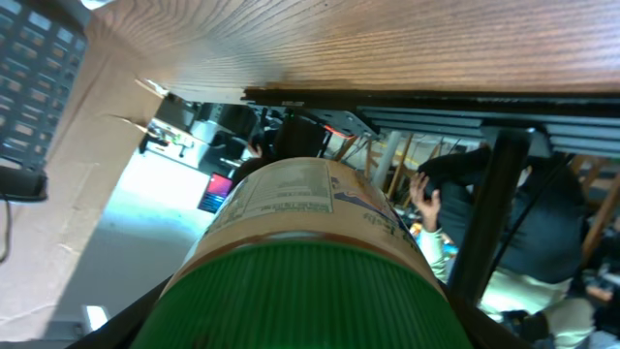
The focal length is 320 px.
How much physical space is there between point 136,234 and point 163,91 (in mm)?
2863

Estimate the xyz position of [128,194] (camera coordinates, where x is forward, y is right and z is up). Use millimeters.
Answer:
(3182, -1822, -215)

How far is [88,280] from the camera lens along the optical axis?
9.715 feet

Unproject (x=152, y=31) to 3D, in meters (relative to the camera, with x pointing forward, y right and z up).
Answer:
(0.438, -0.218, 0.199)

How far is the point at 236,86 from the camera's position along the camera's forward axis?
0.538m

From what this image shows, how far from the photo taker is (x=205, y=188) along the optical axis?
3.361 m

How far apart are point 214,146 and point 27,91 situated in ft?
10.312

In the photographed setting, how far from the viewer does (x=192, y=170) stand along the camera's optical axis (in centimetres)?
347.7

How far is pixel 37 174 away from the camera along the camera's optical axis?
47.5 centimetres

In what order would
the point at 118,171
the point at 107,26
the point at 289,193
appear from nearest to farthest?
the point at 289,193 → the point at 107,26 → the point at 118,171

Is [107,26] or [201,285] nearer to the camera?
[201,285]

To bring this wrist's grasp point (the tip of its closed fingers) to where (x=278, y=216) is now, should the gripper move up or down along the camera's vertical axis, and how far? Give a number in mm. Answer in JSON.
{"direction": "up", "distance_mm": 24}

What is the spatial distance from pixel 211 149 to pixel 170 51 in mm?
3105

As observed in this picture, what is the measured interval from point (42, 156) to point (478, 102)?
0.585 meters

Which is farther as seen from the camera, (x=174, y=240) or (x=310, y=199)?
(x=174, y=240)

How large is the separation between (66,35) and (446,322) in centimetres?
56.4

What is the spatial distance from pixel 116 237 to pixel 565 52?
11.956 feet

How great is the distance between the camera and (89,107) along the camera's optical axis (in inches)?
27.23

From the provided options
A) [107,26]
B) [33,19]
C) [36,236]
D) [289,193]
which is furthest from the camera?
[36,236]

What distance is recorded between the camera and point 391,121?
350mm

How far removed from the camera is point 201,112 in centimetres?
349.3

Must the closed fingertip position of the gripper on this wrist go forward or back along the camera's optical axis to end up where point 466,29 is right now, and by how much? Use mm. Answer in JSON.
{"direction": "forward", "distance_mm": 102}

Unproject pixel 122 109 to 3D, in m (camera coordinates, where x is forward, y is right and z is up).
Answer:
(0.758, -0.449, 0.156)

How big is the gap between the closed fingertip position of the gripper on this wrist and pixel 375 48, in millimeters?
223

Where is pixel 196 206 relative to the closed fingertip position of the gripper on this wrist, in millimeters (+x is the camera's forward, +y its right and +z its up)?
(3413, -1241, -342)

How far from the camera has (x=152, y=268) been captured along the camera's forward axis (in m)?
3.272
